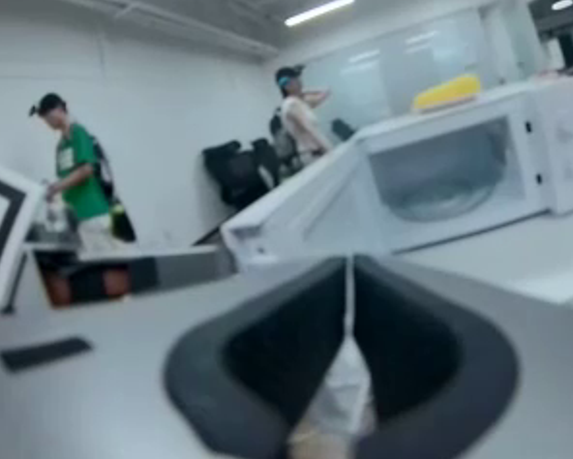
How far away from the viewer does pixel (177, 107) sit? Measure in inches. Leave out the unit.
144.1
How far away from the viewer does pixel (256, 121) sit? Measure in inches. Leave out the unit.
206.3
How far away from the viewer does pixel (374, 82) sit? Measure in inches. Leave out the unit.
190.4
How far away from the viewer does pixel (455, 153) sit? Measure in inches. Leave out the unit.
25.4
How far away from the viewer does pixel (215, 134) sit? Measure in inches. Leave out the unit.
169.7
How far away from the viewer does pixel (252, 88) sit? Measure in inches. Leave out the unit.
205.7
